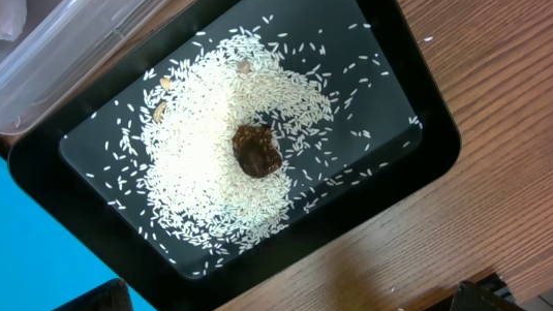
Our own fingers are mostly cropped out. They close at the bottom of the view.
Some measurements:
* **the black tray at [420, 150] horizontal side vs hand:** Right.
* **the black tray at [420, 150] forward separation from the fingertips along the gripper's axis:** 190 mm.
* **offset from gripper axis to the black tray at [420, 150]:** Right 107 mm, down 25 mm.
